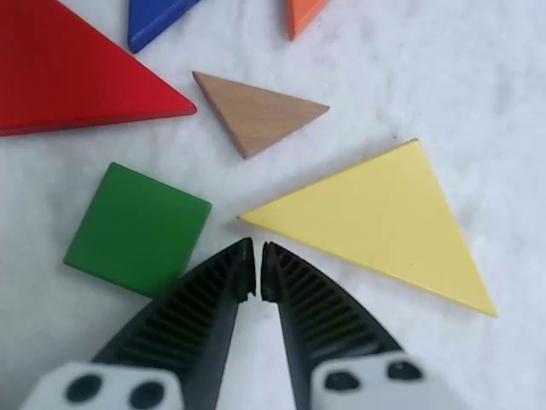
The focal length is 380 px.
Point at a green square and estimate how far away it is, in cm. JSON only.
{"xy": [136, 229], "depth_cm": 12.1}
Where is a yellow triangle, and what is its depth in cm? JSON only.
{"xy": [384, 222], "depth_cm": 13.5}
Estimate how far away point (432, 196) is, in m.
0.137
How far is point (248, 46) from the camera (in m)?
0.139
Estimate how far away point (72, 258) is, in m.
0.120
